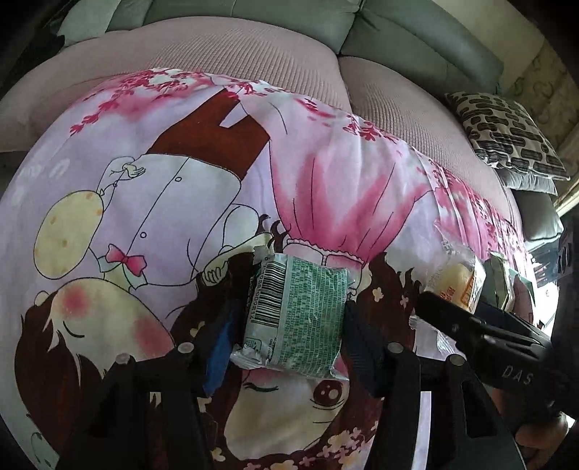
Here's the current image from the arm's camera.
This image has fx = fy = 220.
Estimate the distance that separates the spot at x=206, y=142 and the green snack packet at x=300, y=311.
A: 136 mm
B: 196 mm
A: 136 mm
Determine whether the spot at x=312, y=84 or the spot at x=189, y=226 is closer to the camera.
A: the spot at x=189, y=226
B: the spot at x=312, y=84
A: the spot at x=189, y=226
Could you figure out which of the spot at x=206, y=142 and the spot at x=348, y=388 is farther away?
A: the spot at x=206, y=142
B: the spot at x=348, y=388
A: the spot at x=206, y=142
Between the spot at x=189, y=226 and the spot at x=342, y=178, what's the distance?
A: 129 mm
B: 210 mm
A: 129 mm
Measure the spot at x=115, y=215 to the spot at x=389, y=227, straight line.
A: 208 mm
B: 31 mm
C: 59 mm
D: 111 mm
A: 208 mm
